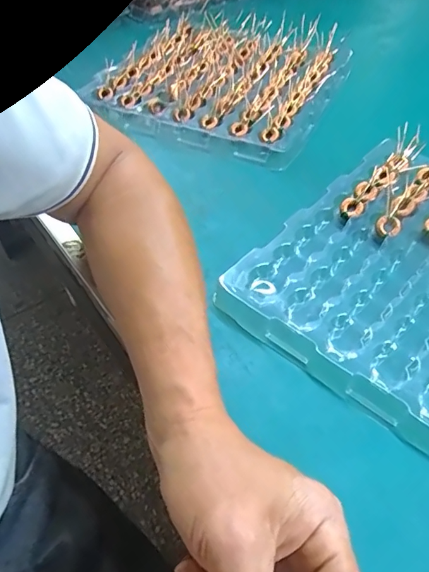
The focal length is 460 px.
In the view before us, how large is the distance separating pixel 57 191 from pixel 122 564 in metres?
0.298

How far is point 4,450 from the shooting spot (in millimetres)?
317

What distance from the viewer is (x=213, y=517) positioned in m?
0.199

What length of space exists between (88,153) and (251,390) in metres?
0.206

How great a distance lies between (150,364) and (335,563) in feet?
0.455

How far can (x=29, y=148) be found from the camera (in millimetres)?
291

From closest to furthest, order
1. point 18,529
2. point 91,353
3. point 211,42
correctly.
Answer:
point 18,529, point 211,42, point 91,353

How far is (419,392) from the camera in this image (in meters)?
0.309

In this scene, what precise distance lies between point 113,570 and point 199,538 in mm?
213

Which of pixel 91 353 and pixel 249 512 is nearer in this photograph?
pixel 249 512

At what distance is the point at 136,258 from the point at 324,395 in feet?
0.527

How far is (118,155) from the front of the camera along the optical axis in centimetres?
35.3

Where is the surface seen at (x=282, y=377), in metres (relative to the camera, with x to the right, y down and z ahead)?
(0.049, 0.066, 0.328)

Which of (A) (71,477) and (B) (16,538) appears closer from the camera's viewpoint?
(B) (16,538)

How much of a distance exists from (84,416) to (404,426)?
0.895 m

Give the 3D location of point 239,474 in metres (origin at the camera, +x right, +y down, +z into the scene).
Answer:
(0.012, 0.090, 0.217)

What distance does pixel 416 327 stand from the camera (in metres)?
0.355

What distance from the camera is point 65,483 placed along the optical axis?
15.96 inches

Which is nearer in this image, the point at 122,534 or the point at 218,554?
the point at 218,554

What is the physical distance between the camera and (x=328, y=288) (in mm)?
385

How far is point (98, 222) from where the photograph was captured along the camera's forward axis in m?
0.331

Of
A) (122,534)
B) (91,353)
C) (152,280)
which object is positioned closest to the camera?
(152,280)

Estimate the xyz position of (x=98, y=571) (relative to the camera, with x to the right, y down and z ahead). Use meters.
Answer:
(-0.091, 0.226, 0.360)
